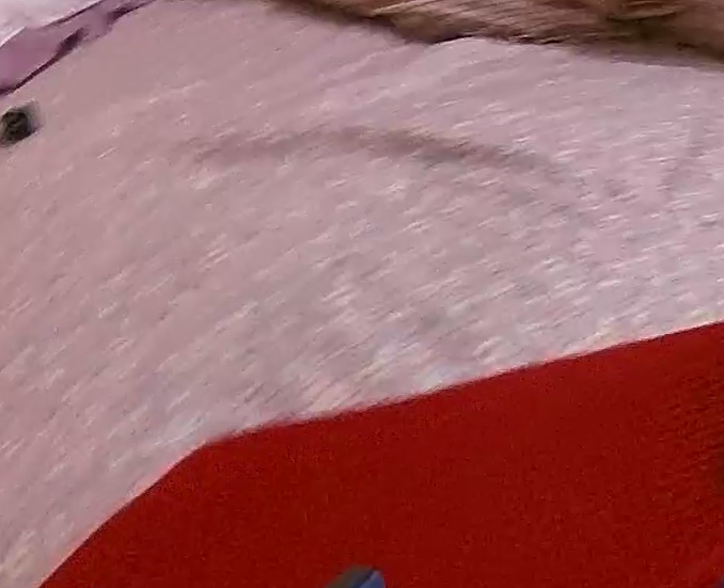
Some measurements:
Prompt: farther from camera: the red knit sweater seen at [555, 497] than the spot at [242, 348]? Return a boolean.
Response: False

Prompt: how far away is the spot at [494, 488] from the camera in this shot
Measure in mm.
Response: Around 233mm.

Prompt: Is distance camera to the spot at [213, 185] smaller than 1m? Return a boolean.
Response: True

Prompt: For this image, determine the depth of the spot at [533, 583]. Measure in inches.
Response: It's 8.1in away.

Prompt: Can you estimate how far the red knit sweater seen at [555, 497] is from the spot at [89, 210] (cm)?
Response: Straight line: 30.0cm.

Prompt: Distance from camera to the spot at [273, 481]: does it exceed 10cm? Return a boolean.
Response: True

